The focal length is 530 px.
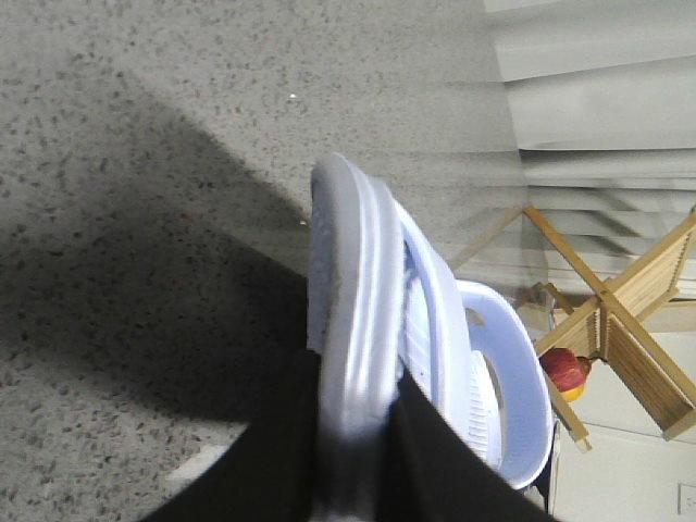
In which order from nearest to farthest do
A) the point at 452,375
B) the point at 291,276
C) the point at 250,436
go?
the point at 250,436 < the point at 452,375 < the point at 291,276

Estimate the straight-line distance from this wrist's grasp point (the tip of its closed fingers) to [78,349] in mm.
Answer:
90

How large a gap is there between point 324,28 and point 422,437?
241 millimetres

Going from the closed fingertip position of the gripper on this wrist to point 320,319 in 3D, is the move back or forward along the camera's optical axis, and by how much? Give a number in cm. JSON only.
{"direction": "forward", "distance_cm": 4.2}

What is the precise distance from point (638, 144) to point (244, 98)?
739 millimetres

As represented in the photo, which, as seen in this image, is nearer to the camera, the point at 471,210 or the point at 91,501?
the point at 91,501

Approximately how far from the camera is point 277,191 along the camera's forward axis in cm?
24.7

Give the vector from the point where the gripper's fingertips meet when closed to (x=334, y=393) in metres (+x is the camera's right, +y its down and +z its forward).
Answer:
(-0.002, -0.007, -0.026)

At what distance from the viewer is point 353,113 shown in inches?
12.34

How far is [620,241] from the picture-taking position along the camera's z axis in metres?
1.122

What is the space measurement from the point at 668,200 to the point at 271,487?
1.051 metres

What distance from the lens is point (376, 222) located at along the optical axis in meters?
0.111

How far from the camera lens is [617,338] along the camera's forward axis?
2.932 feet

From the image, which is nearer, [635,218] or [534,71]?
[534,71]

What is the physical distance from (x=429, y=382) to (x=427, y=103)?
0.329 m

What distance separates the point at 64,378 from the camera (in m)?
0.156

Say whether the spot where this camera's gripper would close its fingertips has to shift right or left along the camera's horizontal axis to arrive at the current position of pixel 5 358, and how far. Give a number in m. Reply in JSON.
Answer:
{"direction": "left", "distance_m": 0.089}

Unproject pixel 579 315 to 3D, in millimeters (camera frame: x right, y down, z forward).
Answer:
(364, 121, 852)

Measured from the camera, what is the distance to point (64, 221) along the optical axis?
15.3cm

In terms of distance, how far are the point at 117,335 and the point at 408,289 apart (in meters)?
0.094

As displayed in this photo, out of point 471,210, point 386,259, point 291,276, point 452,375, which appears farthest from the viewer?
point 471,210

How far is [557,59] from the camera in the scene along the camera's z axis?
2.118 feet

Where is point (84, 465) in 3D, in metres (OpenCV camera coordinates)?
(-0.080, 0.069, 0.164)

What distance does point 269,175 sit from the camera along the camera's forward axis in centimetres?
24.0

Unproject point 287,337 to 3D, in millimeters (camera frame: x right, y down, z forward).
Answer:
(-30, 48, 263)

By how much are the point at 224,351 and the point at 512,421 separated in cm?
14.5

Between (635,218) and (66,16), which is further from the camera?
(635,218)
